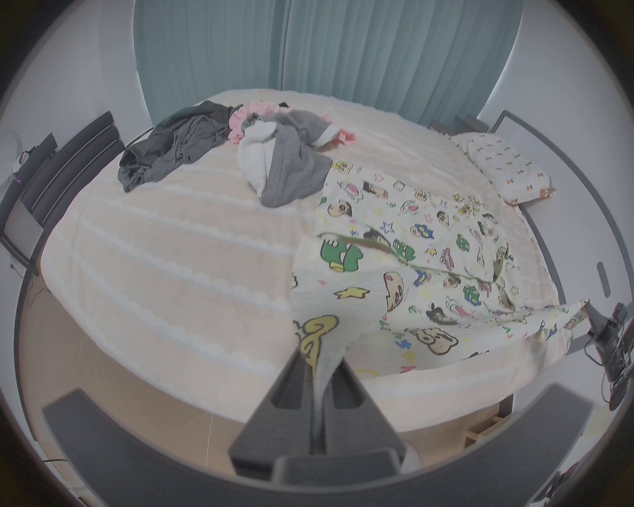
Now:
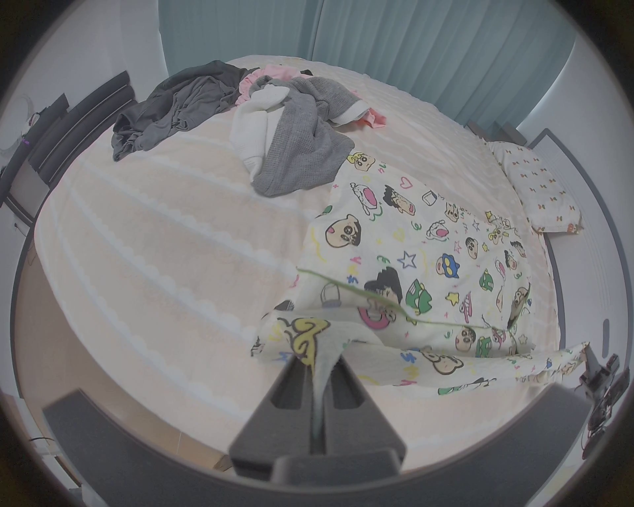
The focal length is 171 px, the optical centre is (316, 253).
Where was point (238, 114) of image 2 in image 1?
[241, 147]
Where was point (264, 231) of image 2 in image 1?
[275, 231]
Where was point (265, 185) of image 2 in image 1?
[270, 198]
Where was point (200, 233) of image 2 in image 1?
[224, 238]
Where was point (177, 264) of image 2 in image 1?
[208, 263]
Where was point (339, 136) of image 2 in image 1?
[319, 156]
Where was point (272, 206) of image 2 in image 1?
[278, 213]
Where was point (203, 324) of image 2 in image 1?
[238, 303]
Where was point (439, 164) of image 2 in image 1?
[404, 164]
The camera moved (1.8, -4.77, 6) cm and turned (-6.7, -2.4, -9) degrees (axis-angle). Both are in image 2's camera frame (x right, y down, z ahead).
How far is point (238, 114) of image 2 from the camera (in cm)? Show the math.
Match in image 1: (241, 147)
Lens distortion: too large to triangulate
Depth ≈ 18.3 cm
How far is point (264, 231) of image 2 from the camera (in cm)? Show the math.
Match in image 1: (275, 231)
Lens distortion: small
With the camera's turn undone = (275, 231) rotated by (6.7, 2.4, 9) degrees = (287, 205)
Parallax in y = 205 - 231 = -26 px
Pixels from centre = 205 - 253 = -48 px
Depth = (focal length × move down - pixels from centre × move ahead) / parallax = (171 × (-4.77) - (-48) × 6) / (-26) = (-815.67 - (-288)) / (-26) = -527.67 / (-26) = 20.3 cm
